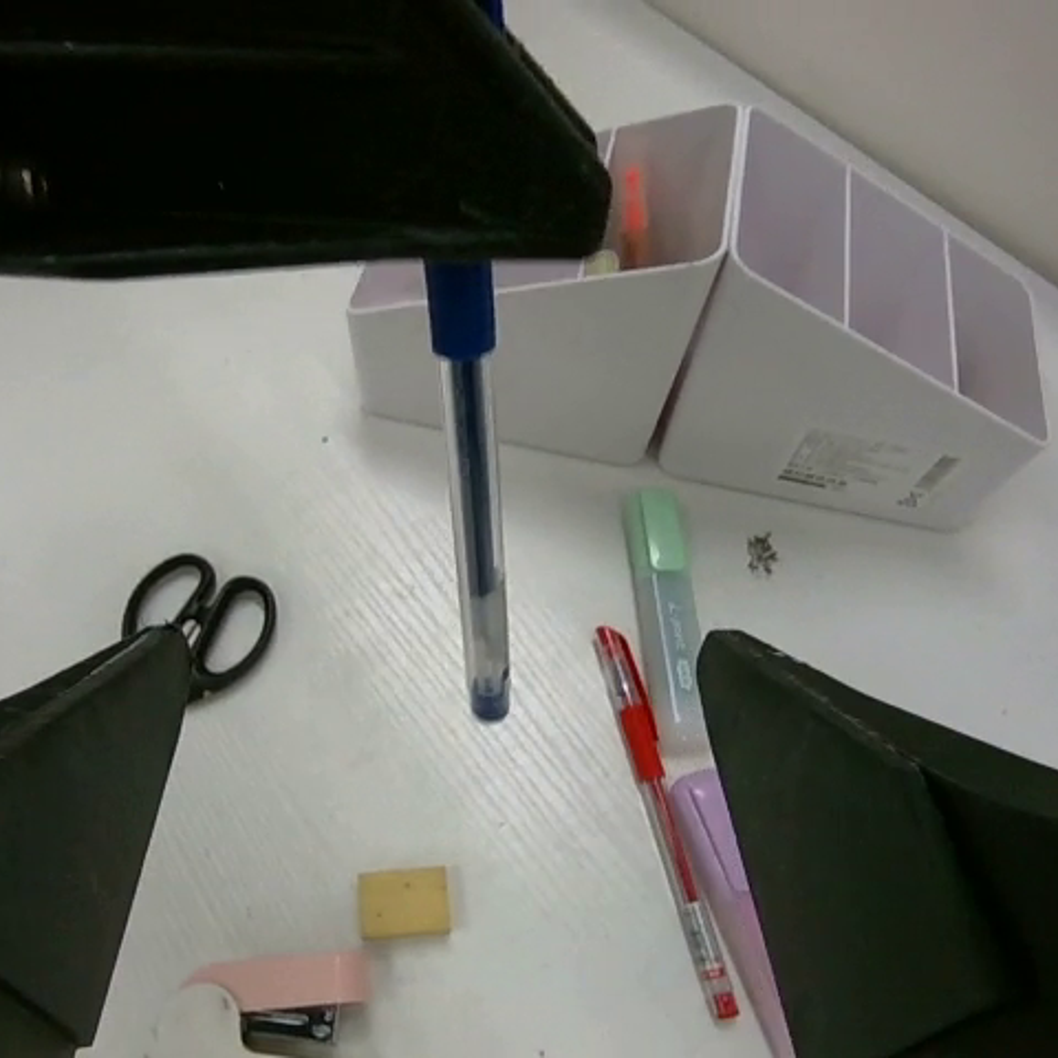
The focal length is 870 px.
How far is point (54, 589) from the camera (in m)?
0.38
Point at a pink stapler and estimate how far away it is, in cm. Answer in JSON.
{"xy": [232, 1008], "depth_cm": 27.9}
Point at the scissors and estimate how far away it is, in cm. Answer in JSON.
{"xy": [203, 616], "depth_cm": 36.8}
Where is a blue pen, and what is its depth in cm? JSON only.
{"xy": [457, 287], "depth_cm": 12.3}
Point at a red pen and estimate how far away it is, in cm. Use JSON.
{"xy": [613, 651], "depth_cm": 36.2}
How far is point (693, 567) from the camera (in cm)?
39.0
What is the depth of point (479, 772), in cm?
34.3
